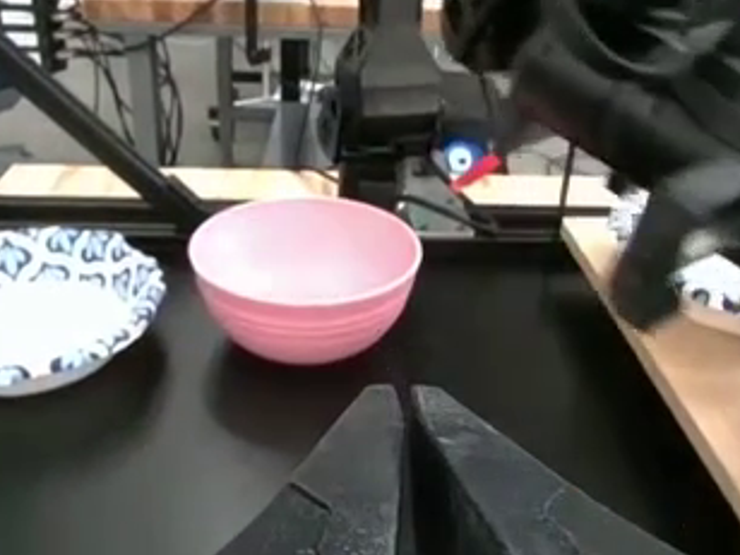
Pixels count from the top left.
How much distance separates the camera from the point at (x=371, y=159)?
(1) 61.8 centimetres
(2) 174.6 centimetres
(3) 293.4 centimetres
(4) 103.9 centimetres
(1) 61.8 centimetres
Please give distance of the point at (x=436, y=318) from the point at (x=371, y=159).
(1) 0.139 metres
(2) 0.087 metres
(1) 0.139 metres
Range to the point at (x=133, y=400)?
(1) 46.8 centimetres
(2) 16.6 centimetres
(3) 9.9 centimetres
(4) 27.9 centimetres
(1) 46.8 centimetres
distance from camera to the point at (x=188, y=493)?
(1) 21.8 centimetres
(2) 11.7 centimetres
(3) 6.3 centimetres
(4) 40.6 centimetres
(4) 40.6 centimetres
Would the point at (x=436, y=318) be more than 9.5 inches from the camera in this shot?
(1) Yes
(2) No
(1) Yes
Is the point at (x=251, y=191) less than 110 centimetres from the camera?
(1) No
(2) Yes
(2) Yes
